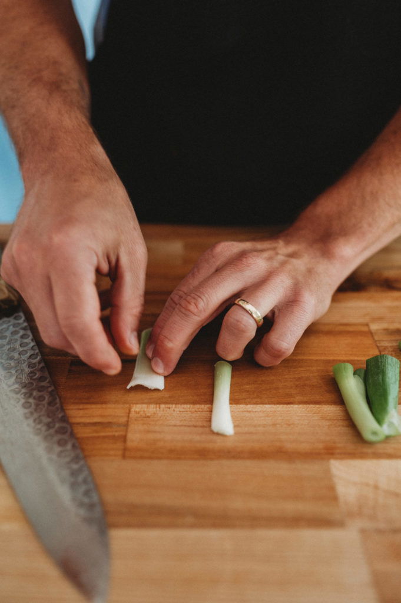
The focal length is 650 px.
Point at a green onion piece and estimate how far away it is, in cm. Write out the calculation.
Pixel: (357, 402)
Edge pixels: (339, 362), (375, 441)
Size in the image = √((375 - 339)² + (441 - 362)²) = 87 px
Actual size ≈ 5.0 cm
Distance from the camera = focal length · actual size / size in the image = 650 · 5.0 / 87 = 37.4 cm
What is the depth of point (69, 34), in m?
0.488
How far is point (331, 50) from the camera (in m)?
0.462
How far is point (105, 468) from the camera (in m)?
0.345
